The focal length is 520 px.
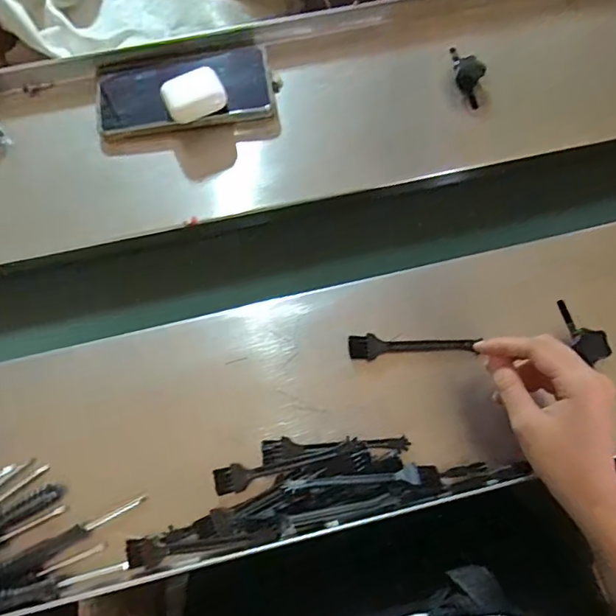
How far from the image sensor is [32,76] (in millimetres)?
503

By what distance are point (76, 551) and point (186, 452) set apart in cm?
9.9

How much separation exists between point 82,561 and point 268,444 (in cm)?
15.0

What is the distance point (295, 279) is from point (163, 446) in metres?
0.390

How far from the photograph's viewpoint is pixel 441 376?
46.7cm

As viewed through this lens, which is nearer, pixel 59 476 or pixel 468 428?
pixel 59 476

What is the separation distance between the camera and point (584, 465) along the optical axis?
32.4cm

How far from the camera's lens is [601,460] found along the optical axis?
327mm

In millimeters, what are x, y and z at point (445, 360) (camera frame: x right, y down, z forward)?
(121, 46, 462)

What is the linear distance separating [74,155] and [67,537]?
327mm

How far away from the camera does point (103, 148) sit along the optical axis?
481mm

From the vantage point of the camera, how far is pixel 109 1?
97.0cm

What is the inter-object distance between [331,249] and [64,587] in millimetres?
525

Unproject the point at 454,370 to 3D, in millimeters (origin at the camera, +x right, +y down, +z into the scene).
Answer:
(127, 54, 456)

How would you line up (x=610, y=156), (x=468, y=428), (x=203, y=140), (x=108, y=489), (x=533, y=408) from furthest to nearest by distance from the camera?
(x=610, y=156), (x=203, y=140), (x=468, y=428), (x=108, y=489), (x=533, y=408)

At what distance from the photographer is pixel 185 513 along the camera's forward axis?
0.379 meters

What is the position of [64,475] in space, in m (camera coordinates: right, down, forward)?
(-0.188, 0.129, 0.403)

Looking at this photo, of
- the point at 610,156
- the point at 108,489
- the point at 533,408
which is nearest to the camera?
the point at 533,408

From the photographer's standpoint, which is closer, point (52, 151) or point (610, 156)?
point (52, 151)

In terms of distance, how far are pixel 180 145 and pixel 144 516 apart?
32.4 cm

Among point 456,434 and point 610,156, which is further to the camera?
point 610,156

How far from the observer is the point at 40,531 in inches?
14.56

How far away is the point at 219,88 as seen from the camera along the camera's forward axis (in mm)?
469
